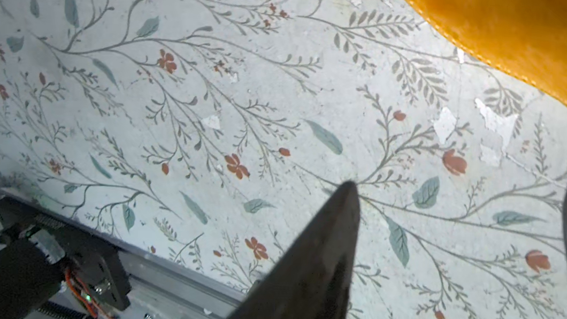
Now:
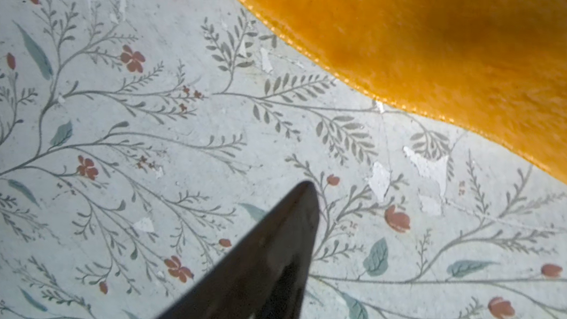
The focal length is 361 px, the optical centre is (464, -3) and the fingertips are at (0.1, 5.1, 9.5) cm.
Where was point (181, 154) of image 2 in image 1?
[257, 65]
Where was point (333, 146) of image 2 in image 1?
[406, 85]
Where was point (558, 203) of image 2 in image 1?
out of view
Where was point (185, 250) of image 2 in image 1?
[246, 151]
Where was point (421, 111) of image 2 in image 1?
[505, 68]
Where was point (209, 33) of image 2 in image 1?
out of view
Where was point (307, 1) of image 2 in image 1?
out of view
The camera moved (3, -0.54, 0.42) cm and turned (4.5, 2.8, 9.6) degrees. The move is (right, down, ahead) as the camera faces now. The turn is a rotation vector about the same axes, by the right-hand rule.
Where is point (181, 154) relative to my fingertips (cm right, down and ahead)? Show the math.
Match in image 1: (257, 65)
Lens distortion: small
Corrected for the turn = (257, 65) rotated by (-4.5, -2.8, -9.6) degrees = (246, 134)
Parallax in x = 246 − 181 = 65 px
Pixels from centre = 246 − 464 = -218 px
Depth = (focal length × move right − pixels from centre × move ahead) / parallax = (361 × 3 − (-218) × 0.42) / 65 = (1083 − (-91.56)) / 65 = 1174.56 / 65 = 18.1 cm
Right of the camera ≈ -14.2 cm
Down from the camera ≈ 7.3 cm
From the fingertips = (right, down, depth) − fingertips = (-14.2, 7.3, 18.1) − (0.1, 5.1, 9.5) = (-14.3, 2.2, 8.6) cm
Would the fingertips close on that exact spot? no
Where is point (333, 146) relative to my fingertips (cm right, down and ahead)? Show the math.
Match in image 1: (406, 85)
Lens distortion: small
Corrected for the turn = (406, 85) rotated by (-4.5, -2.8, -9.6) degrees = (405, 127)
Parallax in x = 405 − 333 = 72 px
Pixels from centre = 405 − 464 = -59 px
Depth = (focal length × move right − pixels from centre × move ahead) / parallax = (361 × 3 − (-59) × 0.42) / 72 = (1083 − (-24.78)) / 72 = 1107.78 / 72 = 15.4 cm
Right of the camera ≈ -5.5 cm
Down from the camera ≈ 5.9 cm
From the fingertips = (right, down, depth) − fingertips = (-5.5, 5.9, 15.4) − (0.1, 5.1, 9.5) = (-5.6, 0.8, 5.9) cm
Would the fingertips close on that exact spot? no
